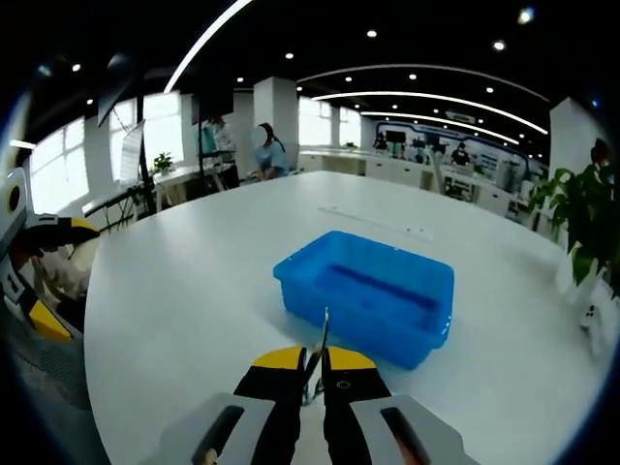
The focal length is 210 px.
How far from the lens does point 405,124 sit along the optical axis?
4475 millimetres

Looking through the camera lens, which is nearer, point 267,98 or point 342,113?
point 267,98

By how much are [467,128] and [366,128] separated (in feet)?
9.573

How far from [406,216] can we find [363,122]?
5.870m

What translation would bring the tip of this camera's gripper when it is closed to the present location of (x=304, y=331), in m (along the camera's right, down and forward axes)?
(-0.012, 0.022, 0.067)

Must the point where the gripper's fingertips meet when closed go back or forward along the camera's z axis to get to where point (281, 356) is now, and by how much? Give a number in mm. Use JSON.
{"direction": "back", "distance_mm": 37}

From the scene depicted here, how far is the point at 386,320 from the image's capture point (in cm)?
13.7

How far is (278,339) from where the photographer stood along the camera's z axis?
0.599ft

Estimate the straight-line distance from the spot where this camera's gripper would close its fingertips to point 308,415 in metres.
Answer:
0.065

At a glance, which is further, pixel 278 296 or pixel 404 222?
pixel 404 222

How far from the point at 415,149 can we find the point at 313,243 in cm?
553.7

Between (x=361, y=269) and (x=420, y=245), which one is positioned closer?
(x=361, y=269)

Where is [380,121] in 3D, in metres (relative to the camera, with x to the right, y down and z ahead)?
(1.947, -3.616, 4.854)

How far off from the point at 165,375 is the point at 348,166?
373.2 cm

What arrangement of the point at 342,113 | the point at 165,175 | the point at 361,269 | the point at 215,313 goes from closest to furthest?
the point at 215,313, the point at 361,269, the point at 165,175, the point at 342,113

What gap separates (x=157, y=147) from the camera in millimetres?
2838

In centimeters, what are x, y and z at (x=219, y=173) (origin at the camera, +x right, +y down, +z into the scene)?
(-105.5, -83.4, 205.2)

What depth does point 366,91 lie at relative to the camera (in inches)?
146.77

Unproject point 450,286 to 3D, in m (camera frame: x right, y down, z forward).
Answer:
(0.136, 0.038, 0.166)

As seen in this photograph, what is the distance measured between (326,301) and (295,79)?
4.770 m

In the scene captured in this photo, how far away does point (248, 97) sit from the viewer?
369.7 centimetres

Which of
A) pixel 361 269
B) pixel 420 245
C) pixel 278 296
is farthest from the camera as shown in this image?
pixel 420 245

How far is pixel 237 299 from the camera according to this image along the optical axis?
22.9 centimetres

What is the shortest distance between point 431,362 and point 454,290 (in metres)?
0.135

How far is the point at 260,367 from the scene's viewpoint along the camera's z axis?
75mm

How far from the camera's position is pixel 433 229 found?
417mm

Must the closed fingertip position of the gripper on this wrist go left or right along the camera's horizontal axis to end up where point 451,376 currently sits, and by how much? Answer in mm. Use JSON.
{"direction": "right", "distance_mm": 126}
